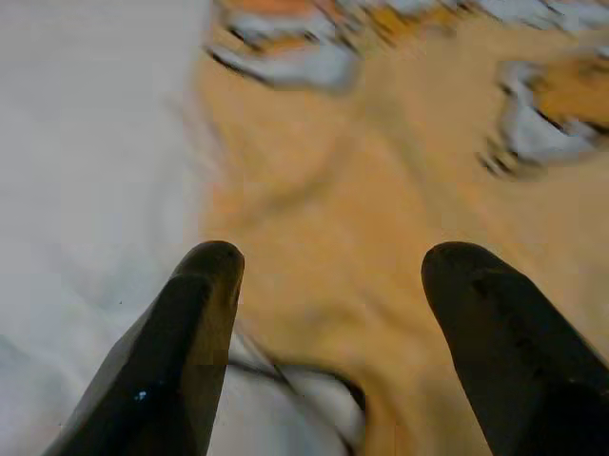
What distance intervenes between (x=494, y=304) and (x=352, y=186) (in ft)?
0.54

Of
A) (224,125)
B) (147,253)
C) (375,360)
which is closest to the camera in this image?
(375,360)

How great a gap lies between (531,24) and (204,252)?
0.53 meters

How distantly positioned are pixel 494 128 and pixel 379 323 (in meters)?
0.19

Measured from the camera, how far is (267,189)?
0.766 feet

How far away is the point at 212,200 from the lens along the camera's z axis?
0.24 meters

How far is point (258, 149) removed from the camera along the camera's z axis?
25.5 centimetres

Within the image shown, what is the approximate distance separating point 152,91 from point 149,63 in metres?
0.06

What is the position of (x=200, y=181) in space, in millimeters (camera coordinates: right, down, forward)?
(-68, -29, 256)

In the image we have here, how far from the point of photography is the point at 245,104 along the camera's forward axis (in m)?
0.28

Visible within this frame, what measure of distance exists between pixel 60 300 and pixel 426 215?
0.654 ft

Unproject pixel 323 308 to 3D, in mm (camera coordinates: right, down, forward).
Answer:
(9, 40, 190)

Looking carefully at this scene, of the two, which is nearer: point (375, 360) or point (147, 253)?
point (375, 360)

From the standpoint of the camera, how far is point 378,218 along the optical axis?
0.710 feet

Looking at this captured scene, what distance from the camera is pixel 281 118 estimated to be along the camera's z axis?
26.2 centimetres

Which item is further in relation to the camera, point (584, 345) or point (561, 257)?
point (561, 257)

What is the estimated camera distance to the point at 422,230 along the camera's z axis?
21.3 centimetres

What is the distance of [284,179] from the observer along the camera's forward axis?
0.775 ft

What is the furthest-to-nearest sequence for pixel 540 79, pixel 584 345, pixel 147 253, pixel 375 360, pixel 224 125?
pixel 540 79
pixel 224 125
pixel 147 253
pixel 375 360
pixel 584 345

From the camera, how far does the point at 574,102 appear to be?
1.058 ft

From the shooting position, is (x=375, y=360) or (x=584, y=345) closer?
(x=584, y=345)

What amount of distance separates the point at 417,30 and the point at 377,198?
0.963ft

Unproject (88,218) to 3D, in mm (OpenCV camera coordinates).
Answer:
(-129, -5, 231)
